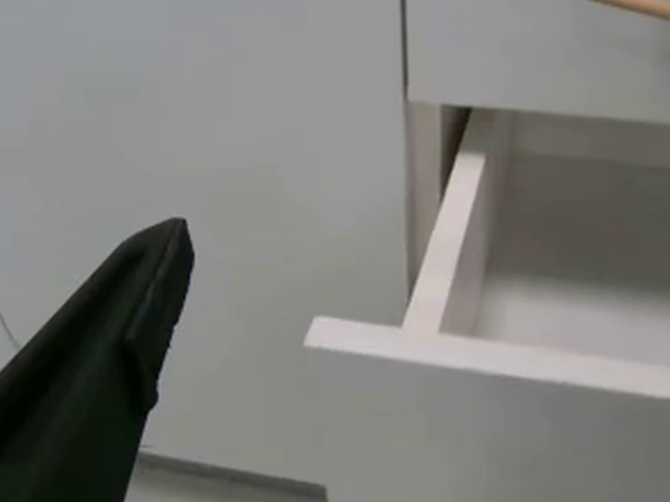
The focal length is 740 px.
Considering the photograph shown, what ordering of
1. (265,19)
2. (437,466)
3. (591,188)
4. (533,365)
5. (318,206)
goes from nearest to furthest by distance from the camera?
1. (533,365)
2. (437,466)
3. (265,19)
4. (318,206)
5. (591,188)

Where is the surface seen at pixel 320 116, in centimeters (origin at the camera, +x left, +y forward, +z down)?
(0.8, 47.5, -8.4)

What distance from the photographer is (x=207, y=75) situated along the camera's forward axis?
0.483 metres

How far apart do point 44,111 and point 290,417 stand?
1.039ft

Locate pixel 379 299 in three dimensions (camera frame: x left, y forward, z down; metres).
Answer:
(-0.034, 0.551, 0.037)

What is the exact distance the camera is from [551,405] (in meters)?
0.288

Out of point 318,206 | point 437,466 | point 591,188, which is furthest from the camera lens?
point 591,188

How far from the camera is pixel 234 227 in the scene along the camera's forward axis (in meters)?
0.552

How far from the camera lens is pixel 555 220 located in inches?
24.33

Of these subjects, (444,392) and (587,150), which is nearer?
(444,392)

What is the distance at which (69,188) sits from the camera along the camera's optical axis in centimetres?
57.9

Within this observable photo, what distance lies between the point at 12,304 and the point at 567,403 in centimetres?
54.4

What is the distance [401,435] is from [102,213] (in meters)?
0.344

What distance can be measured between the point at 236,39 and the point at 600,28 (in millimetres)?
213

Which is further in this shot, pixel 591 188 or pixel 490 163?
pixel 591 188

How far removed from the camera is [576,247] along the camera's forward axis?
23.38 inches

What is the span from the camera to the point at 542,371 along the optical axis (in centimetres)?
28.3

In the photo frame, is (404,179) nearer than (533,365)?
No

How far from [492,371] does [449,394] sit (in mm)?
24

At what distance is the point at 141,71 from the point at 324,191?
0.454 feet

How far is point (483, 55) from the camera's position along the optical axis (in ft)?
1.382

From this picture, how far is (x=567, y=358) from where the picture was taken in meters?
0.286

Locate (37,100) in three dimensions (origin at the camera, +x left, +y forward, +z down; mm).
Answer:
(201, 538, -102)
